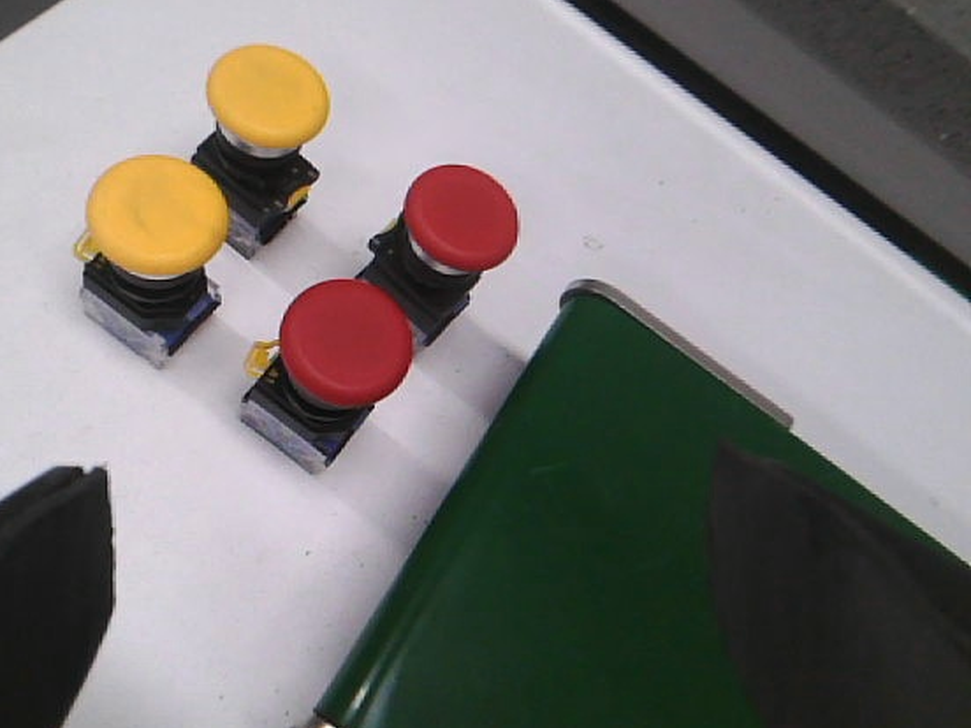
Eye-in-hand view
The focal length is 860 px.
Is the yellow button located at 270,95 more than 2.7 inches in width? Return a boolean.
Answer:
false
Let me know the depth of the yellow button located at 270,95. [inches]
Answer:
10.5
